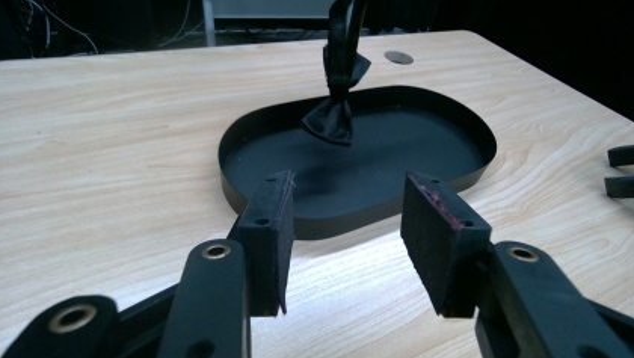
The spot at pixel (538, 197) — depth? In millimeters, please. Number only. 340
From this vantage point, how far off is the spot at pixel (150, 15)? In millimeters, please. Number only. 1337
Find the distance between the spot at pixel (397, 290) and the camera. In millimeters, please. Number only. 245
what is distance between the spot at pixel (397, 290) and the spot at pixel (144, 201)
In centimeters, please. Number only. 21.6
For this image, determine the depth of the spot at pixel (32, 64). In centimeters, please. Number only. 38.8
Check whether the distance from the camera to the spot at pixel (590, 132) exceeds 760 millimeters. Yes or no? No.
